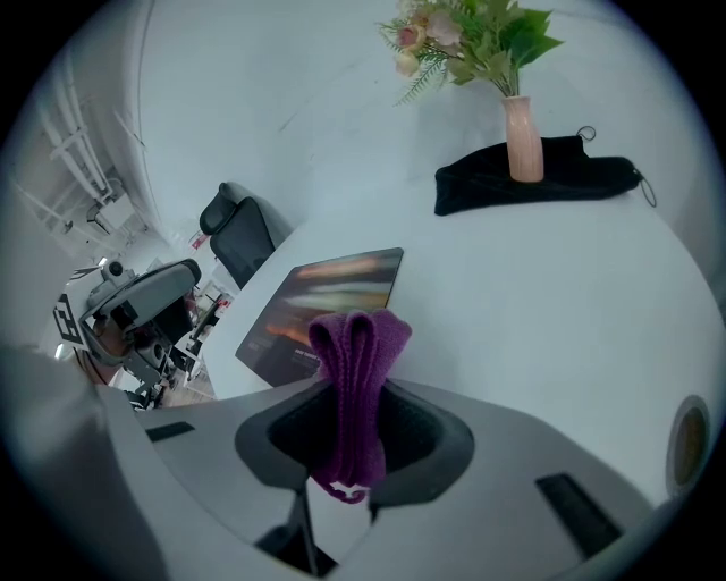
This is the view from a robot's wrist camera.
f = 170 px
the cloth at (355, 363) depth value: 91 mm.
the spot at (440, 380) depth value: 107 mm.
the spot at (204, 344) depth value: 385 mm.
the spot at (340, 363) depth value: 90 mm.
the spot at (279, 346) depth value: 205 mm.
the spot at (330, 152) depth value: 410 mm.
